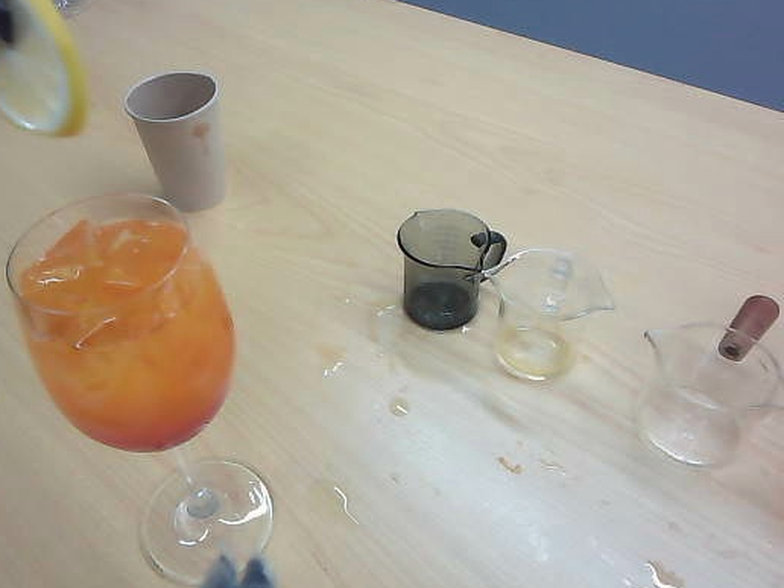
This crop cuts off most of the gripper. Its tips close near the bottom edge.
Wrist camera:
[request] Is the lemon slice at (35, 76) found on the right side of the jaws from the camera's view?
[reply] Nope
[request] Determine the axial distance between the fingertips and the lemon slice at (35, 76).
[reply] About 5.7 inches
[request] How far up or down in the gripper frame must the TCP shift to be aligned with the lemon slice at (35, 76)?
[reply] 1.2 inches up
